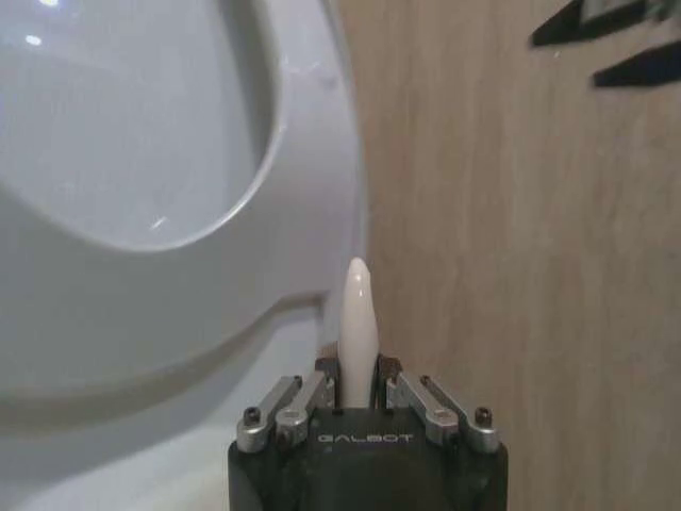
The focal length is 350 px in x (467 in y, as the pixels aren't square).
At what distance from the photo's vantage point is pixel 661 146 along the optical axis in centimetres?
46.4

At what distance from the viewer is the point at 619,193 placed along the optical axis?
1.613ft

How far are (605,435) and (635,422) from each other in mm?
40

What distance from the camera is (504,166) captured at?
1.908ft

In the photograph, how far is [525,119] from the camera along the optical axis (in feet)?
1.851

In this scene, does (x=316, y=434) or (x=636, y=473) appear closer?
(x=316, y=434)

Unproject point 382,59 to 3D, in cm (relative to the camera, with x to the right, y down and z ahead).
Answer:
(8.4, -30.8, 71.5)

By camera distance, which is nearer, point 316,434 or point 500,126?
point 316,434

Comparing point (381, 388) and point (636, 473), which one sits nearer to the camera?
point (381, 388)

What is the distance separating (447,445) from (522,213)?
0.530 m

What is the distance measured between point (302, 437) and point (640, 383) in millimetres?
569

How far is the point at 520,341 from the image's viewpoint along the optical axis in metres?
0.567

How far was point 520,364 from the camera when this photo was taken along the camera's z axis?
0.566 m

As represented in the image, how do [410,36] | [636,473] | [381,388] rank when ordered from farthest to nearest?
[410,36] → [636,473] → [381,388]

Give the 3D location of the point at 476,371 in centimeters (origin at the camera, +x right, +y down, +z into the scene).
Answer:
(23.4, 14.6, 60.4)

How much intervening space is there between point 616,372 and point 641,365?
29 mm

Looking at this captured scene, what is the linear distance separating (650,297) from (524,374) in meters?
0.186

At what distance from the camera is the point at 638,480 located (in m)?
0.480

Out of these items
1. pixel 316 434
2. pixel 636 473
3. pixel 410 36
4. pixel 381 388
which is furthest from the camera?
pixel 410 36

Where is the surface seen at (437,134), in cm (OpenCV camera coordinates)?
(17.9, -17.4, 64.8)

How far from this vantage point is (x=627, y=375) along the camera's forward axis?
489 mm

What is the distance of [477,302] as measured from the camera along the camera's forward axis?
0.606 m

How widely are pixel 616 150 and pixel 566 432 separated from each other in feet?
1.058
